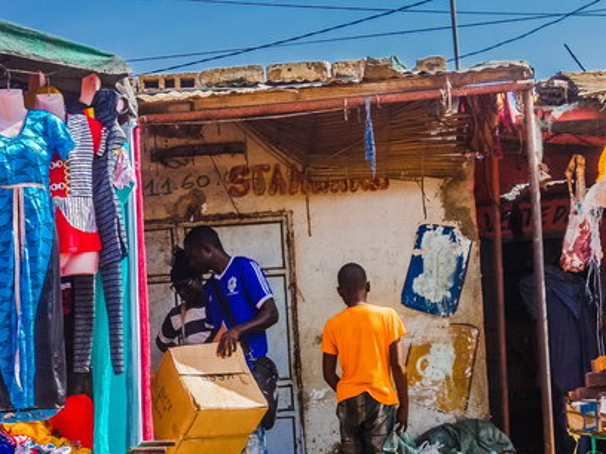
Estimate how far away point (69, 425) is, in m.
7.18
